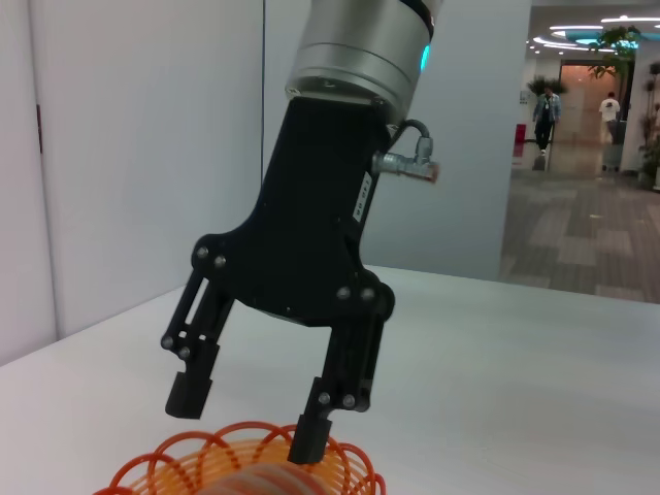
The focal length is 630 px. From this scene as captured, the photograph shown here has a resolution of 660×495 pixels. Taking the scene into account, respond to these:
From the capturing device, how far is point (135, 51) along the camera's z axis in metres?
0.631

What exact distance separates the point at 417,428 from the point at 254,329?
228 millimetres

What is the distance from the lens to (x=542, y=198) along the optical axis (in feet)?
12.082

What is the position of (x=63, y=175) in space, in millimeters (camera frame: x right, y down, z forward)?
(-230, -66, 562)

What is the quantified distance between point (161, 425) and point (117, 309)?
24.2 cm

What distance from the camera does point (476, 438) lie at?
43.2 centimetres

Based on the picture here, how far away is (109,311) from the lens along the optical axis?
2.096ft

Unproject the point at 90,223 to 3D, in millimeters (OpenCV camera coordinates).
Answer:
(-220, -26, 599)

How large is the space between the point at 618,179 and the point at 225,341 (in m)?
3.729

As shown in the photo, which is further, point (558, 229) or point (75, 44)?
point (558, 229)

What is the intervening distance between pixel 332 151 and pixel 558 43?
152.43 inches

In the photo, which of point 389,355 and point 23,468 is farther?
point 389,355

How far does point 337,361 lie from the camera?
0.209 m

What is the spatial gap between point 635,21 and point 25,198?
151.32 inches

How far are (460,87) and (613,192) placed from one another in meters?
3.452

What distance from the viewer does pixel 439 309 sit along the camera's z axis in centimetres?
69.4

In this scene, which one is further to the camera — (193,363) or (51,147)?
(51,147)

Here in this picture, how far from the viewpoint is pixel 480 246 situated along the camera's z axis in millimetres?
928

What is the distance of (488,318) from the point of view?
0.671 m

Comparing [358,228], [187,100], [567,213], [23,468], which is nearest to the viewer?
[358,228]

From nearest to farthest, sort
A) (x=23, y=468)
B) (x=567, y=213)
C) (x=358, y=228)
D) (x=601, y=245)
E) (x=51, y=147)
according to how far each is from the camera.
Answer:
(x=358, y=228)
(x=23, y=468)
(x=51, y=147)
(x=601, y=245)
(x=567, y=213)

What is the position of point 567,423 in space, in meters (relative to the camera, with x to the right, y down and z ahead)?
(0.176, 0.124, 0.456)

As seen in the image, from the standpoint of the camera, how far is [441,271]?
0.942m
